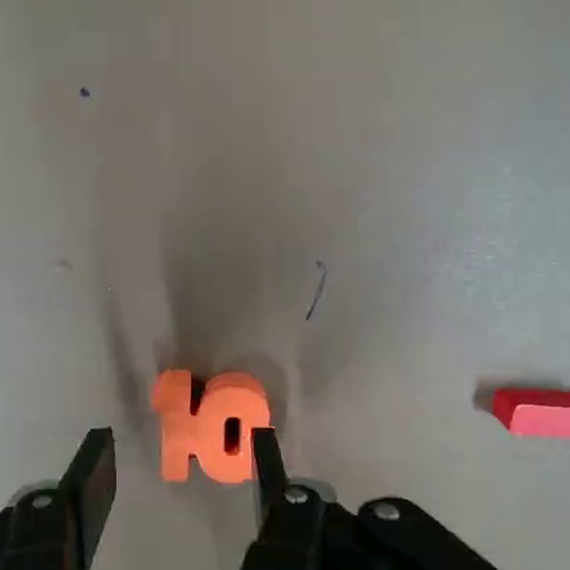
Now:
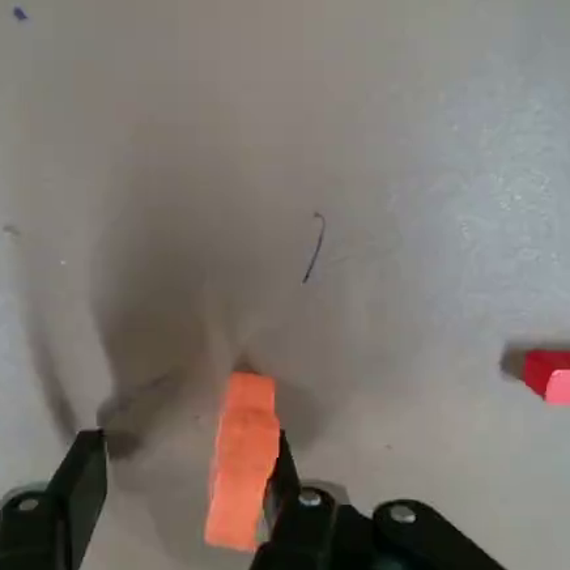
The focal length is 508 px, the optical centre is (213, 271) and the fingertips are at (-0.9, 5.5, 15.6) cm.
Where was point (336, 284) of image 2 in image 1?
[334, 322]
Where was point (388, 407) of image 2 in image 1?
[376, 429]
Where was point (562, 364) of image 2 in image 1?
[526, 400]
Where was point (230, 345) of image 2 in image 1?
[246, 369]
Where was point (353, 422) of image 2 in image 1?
[346, 441]
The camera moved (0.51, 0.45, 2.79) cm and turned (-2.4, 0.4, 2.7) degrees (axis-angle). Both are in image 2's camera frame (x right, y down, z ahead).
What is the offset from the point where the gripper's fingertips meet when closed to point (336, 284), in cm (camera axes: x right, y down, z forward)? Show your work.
Match in image 1: (334, 322)
Lens distortion: small
Corrected for the turn = (334, 322) rotated by (2.4, -0.4, -2.7) degrees = (332, 295)
Parallax in y = 295 - 284 = 11 px
Pixels from centre = 295 - 271 = 24 px
Depth = (focal length · move down - pixels from centre · move ahead) / parallax = (508 · 0.45 - 24 · 2.79) / 11 = (228.6 - 66.96) / 11 = 161.64 / 11 = 14.7 cm
Right of the camera = (x - centre x) · depth / focal length = (336 - 213) · 14.7 / 508 = 3.6 cm
Down from the camera = (y - centre y) · depth / focal length = (284 - 271) · 14.7 / 508 = 0.4 cm
From the fingertips = (right, down, depth) - fingertips = (3.6, 0.4, 14.7) - (-0.9, 5.5, 15.6) = (4.5, -5.1, -0.9) cm
Is that point where the fingertips would close? no
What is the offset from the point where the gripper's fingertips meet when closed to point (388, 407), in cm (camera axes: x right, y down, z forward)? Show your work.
Match in image 1: (376, 429)
Lens distortion: small, but the point shifts too little to triangulate reliably
Estimated depth ≈ 16.0 cm
Right of the camera = (x - centre x) · depth / focal length = (388 - 213) · 16.0 / 508 = 5.5 cm
Down from the camera = (y - centre y) · depth / focal length = (407 - 271) · 16.0 / 508 = 4.3 cm
From the fingertips = (right, down, depth) - fingertips = (5.5, 4.3, 16.0) - (-0.9, 5.5, 15.6) = (6.4, -1.2, 0.4) cm
Is that point where the fingertips would close? no
